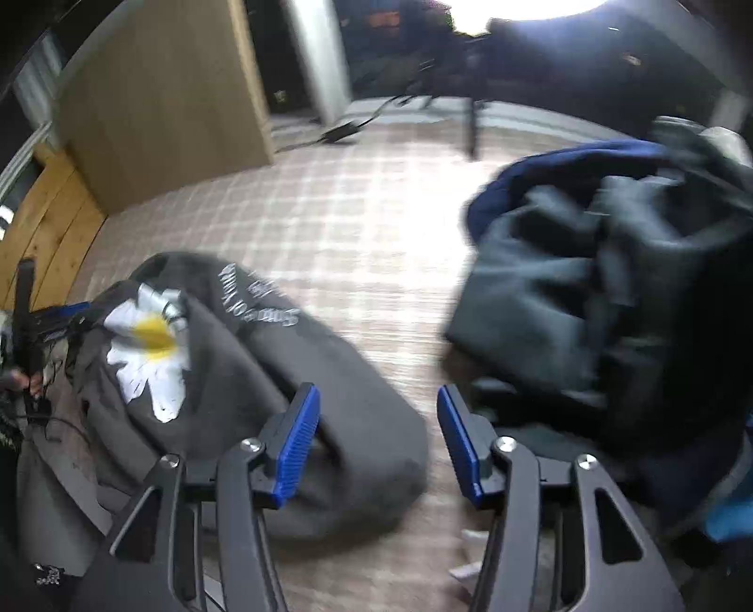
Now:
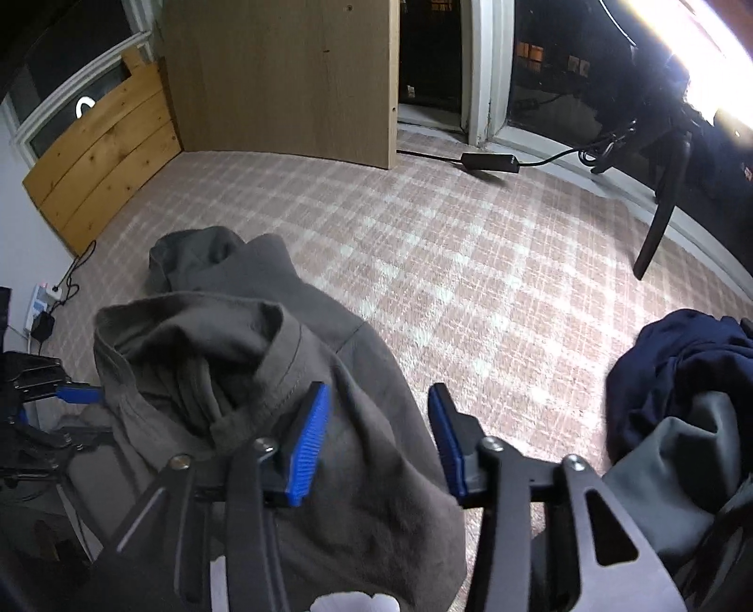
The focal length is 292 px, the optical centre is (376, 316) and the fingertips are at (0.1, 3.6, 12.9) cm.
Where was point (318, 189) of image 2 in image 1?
[230, 196]
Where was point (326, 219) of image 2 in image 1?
[243, 210]
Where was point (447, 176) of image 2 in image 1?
[316, 153]
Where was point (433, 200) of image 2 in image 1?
[309, 171]
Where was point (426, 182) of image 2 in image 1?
[302, 163]
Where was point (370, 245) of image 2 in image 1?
[276, 213]
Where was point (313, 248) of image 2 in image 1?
[240, 232]
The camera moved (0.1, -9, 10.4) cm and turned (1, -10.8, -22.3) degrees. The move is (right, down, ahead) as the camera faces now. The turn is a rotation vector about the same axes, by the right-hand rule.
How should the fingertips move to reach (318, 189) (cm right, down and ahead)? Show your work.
Same point in image 1: (230, 196)
Lens distortion: too large to triangulate
Depth by eye: about 30.1 cm
Right of the camera: about -6.6 cm
Down from the camera: about -14.2 cm
Offset = (right, down, depth) - fingertips = (-6.6, -14.2, 30.1) - (0.1, 3.6, 12.9) = (-6.7, -17.8, 17.2) cm
Would closing now pinch that exact spot? no
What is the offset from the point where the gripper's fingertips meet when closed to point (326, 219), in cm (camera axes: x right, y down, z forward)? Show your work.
Same point in image 1: (243, 210)
Lens distortion: too large to triangulate
Depth by eye: about 27.3 cm
Right of the camera: about -4.9 cm
Down from the camera: about -9.6 cm
Offset = (right, down, depth) - fingertips = (-4.9, -9.6, 27.3) - (0.1, 3.6, 12.9) = (-5.0, -13.2, 14.4) cm
Would closing now pinch that exact spot? no
